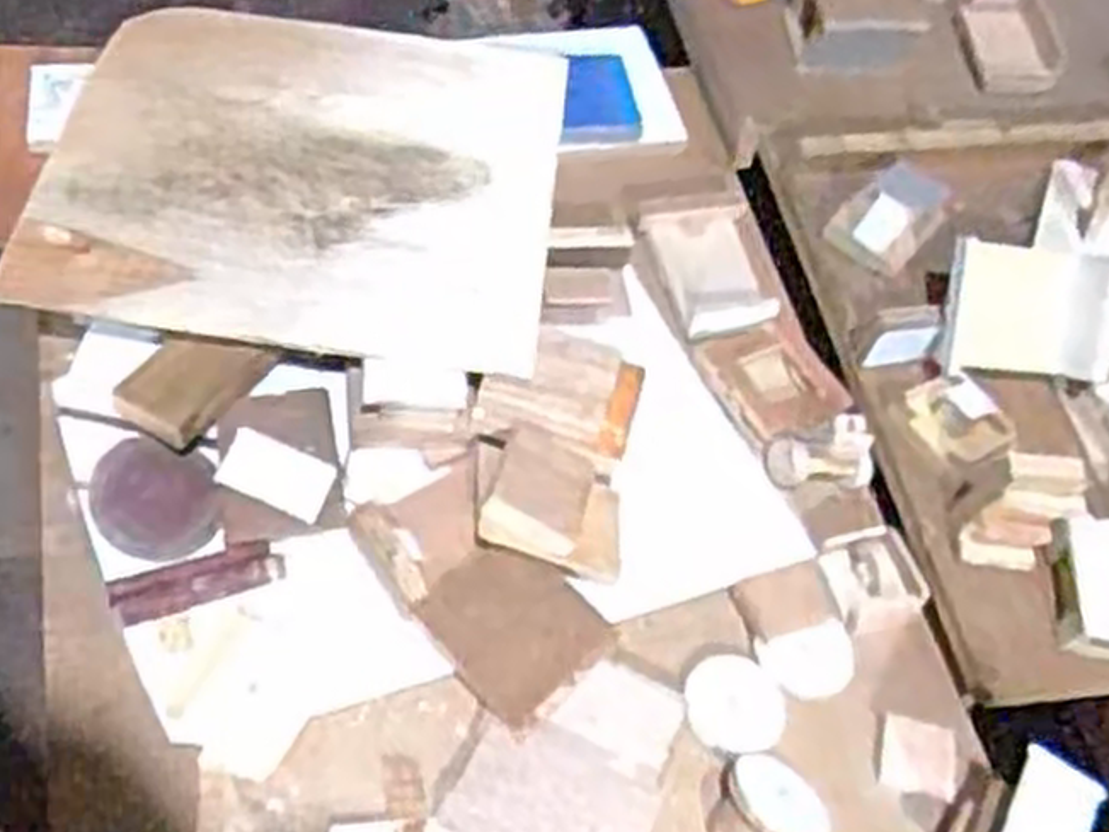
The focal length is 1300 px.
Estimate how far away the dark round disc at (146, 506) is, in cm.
79.7
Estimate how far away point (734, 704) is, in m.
0.747
